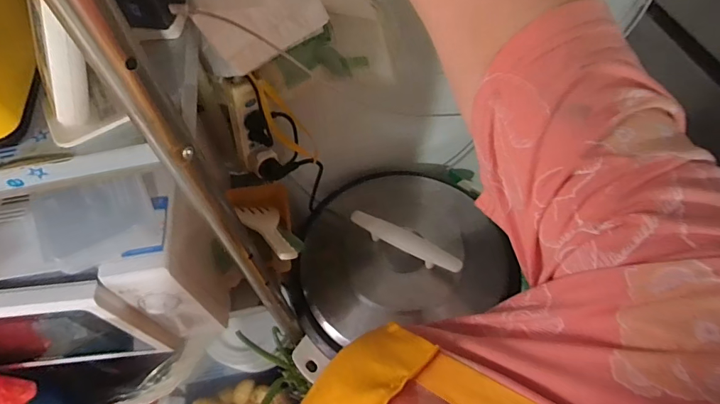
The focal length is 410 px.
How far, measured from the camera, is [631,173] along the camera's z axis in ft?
0.61

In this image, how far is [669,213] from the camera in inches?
7.11

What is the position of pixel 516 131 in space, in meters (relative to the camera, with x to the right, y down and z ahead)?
(0.084, -0.038, 0.221)

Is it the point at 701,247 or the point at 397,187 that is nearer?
the point at 701,247

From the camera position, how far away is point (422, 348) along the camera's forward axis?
0.29m

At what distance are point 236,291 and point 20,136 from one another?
0.41 metres

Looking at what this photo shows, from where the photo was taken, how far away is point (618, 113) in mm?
195

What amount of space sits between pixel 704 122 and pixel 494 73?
2.469ft

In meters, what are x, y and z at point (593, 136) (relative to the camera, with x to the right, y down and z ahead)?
(0.110, -0.031, 0.195)

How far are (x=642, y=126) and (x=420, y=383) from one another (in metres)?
0.20

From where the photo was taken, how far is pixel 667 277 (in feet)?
0.57

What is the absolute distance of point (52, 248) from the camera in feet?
1.43

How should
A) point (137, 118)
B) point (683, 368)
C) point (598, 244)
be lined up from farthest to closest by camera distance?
point (137, 118), point (598, 244), point (683, 368)

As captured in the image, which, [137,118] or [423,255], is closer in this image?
[137,118]

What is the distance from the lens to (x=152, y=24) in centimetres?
41.1

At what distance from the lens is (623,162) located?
18.8cm

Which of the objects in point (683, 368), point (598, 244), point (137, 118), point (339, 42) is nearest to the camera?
point (683, 368)

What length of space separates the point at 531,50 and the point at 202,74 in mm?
523

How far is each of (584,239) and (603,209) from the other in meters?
0.02

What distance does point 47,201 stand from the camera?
18.26 inches

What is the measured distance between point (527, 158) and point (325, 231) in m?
0.66

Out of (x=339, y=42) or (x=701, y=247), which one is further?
(x=339, y=42)

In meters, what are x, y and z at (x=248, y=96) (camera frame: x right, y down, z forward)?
(-0.175, -0.164, 0.631)
